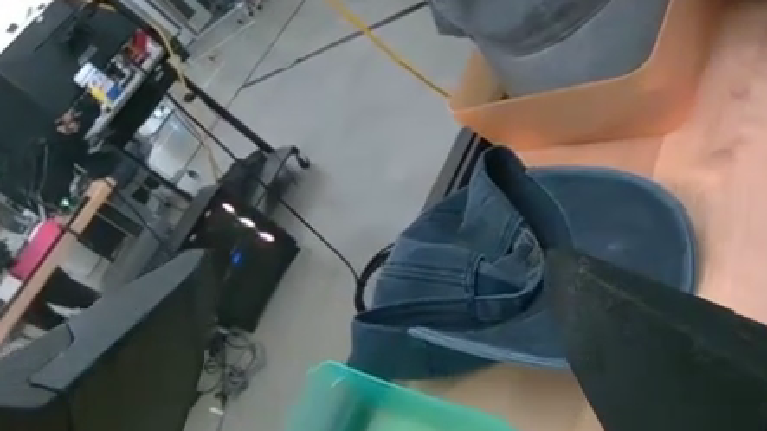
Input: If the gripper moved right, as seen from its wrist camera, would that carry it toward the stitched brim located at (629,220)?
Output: Yes.
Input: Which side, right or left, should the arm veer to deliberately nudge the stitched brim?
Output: Right.
